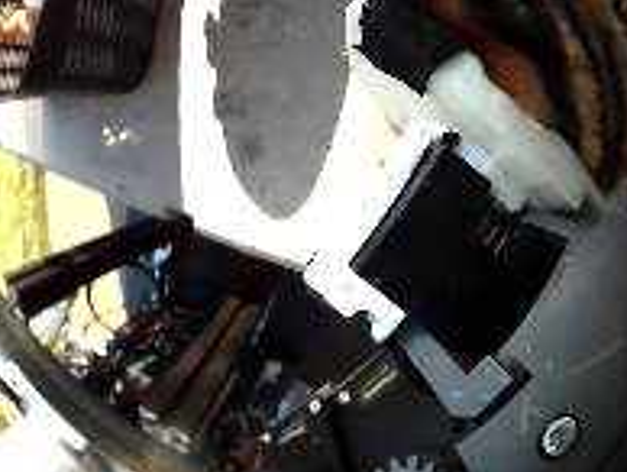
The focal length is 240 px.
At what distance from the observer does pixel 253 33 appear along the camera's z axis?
0.175 m

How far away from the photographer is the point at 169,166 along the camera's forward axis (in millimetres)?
228

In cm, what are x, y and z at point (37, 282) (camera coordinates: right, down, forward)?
(-31.2, 6.6, 16.6)

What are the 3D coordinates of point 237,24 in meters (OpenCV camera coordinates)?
(-0.060, -0.198, 0.172)

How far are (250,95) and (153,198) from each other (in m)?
0.166

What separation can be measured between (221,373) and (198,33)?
0.336m

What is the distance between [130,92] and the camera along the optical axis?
0.652 feet

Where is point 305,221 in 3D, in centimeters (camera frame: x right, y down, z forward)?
(-0.7, -1.4, 23.5)

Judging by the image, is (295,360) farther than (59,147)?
Yes

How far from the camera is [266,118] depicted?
0.667 ft

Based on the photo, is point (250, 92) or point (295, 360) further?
point (295, 360)

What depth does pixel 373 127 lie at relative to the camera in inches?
7.86

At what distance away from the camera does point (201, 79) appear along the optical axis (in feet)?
0.632

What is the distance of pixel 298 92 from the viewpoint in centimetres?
19.3

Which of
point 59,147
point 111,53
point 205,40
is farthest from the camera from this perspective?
point 59,147

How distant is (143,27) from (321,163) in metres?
0.233

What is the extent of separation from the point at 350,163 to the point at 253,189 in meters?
0.094

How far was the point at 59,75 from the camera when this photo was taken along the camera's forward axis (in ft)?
0.314

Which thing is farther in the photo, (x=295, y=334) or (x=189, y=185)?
(x=295, y=334)

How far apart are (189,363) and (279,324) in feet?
1.052

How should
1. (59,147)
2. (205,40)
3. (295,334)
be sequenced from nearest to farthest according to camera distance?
(205,40) → (59,147) → (295,334)

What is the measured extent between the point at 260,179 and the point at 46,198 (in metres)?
1.646

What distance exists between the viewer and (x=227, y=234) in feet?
0.818
